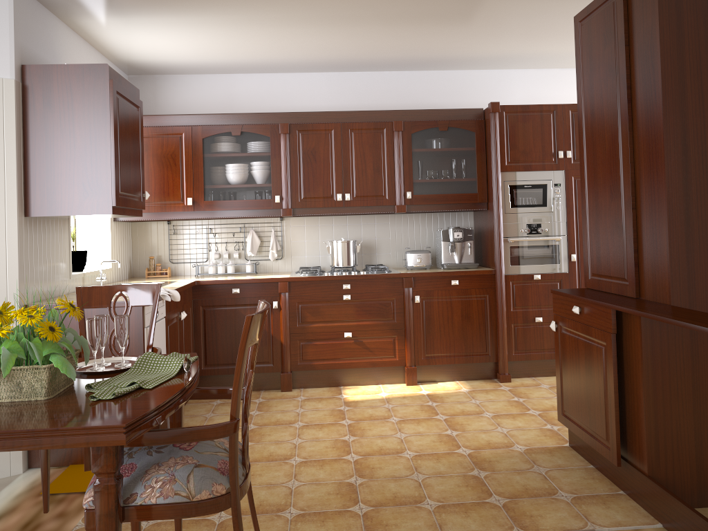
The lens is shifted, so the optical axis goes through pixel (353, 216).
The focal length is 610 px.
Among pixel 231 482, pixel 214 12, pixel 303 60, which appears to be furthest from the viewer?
pixel 303 60

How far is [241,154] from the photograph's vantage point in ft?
14.9

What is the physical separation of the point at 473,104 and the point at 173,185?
2.51m

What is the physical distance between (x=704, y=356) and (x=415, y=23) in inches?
99.9

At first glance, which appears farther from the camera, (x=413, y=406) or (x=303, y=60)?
(x=303, y=60)

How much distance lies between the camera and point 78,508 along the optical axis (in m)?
2.59

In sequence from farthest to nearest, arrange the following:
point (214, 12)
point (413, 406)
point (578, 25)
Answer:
point (413, 406) → point (214, 12) → point (578, 25)

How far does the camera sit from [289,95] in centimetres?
502

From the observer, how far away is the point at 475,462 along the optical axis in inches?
115

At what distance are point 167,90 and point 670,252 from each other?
3.94 metres

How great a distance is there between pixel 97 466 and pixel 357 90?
413 cm

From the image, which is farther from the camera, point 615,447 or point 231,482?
point 615,447

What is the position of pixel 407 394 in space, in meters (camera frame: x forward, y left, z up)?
(4.17, -0.37, -1.21)

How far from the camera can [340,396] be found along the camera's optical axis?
13.7 feet

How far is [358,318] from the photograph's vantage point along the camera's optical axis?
14.5 ft

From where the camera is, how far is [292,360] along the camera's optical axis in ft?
14.4

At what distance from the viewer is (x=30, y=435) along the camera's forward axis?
1226 millimetres

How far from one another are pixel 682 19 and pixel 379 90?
9.38 feet

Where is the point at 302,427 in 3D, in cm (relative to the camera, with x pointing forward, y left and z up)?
(354, 30, -122)

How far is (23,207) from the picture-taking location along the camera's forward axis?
3.10 metres

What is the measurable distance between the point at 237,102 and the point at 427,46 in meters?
1.62

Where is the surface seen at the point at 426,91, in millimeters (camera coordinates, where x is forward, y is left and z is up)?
(5094, -602, 1042)

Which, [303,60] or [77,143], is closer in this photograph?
[77,143]
